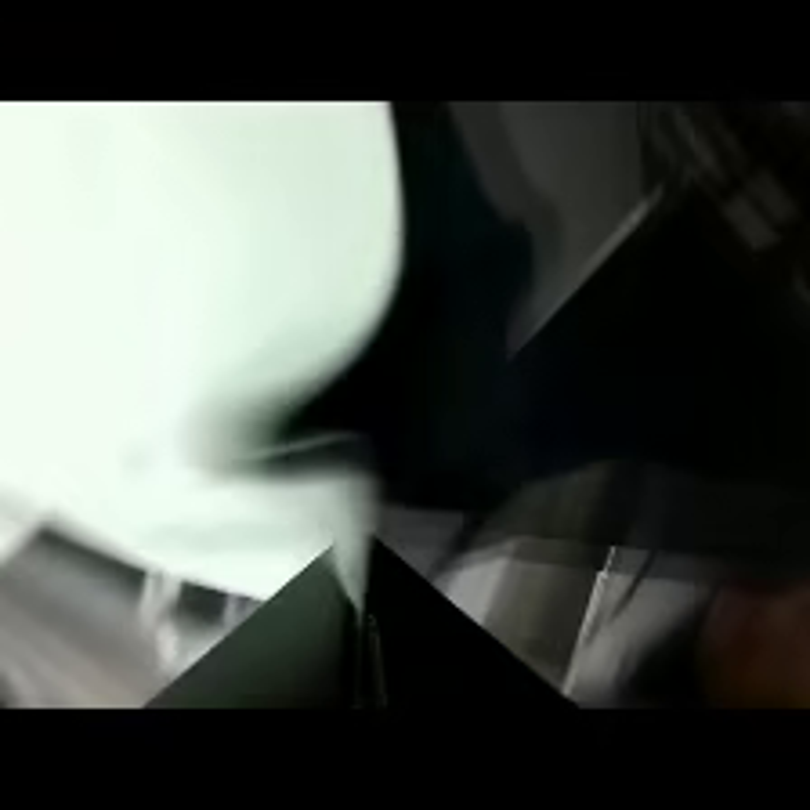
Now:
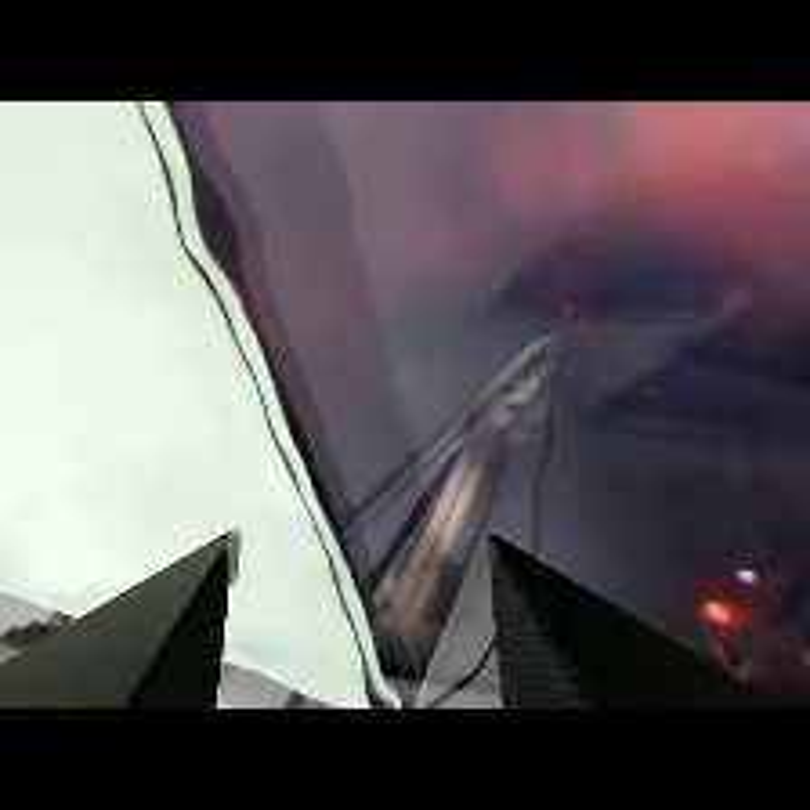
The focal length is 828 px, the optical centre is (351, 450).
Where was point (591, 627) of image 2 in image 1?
on the gripper
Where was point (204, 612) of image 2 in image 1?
on the gripper
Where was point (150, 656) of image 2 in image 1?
on the gripper
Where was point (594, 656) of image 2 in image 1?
on the gripper
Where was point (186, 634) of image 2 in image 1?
on the gripper
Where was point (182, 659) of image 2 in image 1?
on the gripper
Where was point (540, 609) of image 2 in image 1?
on the gripper
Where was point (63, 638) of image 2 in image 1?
on the gripper
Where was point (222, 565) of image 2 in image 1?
on the gripper
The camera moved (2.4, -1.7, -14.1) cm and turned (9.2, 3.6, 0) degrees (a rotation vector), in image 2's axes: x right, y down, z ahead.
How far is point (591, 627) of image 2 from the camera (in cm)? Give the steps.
Match in image 1: it moves with the camera, so can't triangulate
Estimated depth ≈ 14.6 cm
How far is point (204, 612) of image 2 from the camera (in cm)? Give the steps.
Match in image 1: it moves with the camera, so can't triangulate
Estimated depth ≈ 16.9 cm
